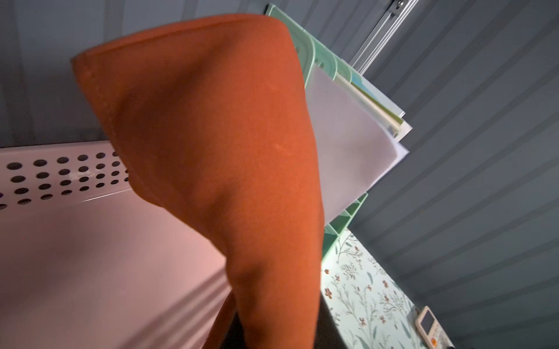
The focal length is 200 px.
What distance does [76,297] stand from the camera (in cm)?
18.5

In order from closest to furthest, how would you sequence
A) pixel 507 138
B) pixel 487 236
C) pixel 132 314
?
pixel 132 314 < pixel 507 138 < pixel 487 236

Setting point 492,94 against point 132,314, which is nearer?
point 132,314

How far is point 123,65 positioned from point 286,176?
2.56 inches

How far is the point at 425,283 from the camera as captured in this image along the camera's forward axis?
496mm

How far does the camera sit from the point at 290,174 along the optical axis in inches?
2.45

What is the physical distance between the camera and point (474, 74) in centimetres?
37.7

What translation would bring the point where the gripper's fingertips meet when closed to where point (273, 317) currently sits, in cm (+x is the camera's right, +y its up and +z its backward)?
(-0.2, 1.4, 4.3)

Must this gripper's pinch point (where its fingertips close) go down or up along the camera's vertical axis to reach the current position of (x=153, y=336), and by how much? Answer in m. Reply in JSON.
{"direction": "down", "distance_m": 0.102}

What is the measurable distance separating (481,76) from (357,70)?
229 millimetres

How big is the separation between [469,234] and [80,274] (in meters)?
0.661

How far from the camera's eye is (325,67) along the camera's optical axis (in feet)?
0.771

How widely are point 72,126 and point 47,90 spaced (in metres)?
0.037

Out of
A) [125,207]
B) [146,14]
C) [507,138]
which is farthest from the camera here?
[507,138]

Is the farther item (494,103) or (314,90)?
(494,103)

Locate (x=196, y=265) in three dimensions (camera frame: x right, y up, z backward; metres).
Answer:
(-0.109, -0.114, -0.261)

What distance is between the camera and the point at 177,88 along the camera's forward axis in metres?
0.062

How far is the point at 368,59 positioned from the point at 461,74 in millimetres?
183

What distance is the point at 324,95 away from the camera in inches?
8.61

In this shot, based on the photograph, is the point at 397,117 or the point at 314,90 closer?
the point at 314,90

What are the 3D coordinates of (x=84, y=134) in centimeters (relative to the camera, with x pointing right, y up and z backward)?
(-19.7, 3.7, -19.8)

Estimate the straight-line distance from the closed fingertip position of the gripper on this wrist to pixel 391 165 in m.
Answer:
0.144

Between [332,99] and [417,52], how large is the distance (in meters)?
0.352

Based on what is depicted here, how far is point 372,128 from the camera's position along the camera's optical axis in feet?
0.641

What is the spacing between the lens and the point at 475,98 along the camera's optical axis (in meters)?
0.382

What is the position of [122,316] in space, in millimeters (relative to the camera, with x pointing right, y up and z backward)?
(-154, -132, -193)

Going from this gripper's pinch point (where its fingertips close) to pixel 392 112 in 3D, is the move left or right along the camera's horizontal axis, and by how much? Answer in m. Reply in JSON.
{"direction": "right", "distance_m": 0.173}
